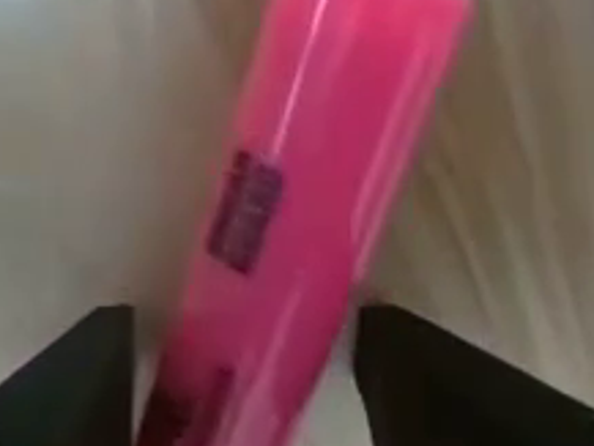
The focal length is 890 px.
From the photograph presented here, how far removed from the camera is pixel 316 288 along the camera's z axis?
90 millimetres

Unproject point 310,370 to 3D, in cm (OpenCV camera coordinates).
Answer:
(0.1, 1.6, 9.5)

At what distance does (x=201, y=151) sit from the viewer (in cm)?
9.3

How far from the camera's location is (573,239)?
0.338 feet

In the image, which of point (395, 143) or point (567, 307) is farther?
point (567, 307)

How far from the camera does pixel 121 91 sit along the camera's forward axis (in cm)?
8.9

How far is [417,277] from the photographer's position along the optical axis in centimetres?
10.3

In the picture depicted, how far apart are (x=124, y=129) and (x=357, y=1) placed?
2.8 centimetres

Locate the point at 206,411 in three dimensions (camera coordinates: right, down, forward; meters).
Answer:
(-0.010, 0.020, 0.095)

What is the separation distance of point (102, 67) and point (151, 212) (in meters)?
0.017

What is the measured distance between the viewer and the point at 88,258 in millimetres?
96

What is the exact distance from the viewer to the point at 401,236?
0.329 feet

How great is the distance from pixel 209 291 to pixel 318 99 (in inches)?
0.93

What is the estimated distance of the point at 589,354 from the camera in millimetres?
109

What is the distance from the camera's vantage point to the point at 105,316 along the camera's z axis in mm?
99

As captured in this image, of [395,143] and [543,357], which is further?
[543,357]

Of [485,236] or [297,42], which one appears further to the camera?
[485,236]

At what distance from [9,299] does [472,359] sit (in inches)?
1.96

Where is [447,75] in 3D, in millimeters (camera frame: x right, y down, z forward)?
(15, -15, 93)
